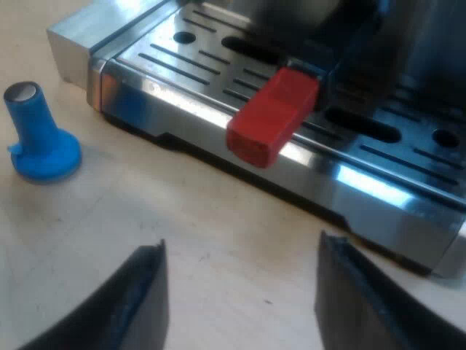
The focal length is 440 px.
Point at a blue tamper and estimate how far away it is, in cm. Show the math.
Pixel: (36, 135)
Opposite edges: (3, 94), (63, 178)
Apparent span = sqrt((63 - 3)^2 + (178 - 94)^2) = 103 px
Physical span: about 7.6 cm
Depth = focal length * physical span / apparent span = 440 * 7.6 / 103 = 32.5 cm
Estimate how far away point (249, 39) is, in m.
0.38
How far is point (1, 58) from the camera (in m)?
0.47
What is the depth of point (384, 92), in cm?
34.3
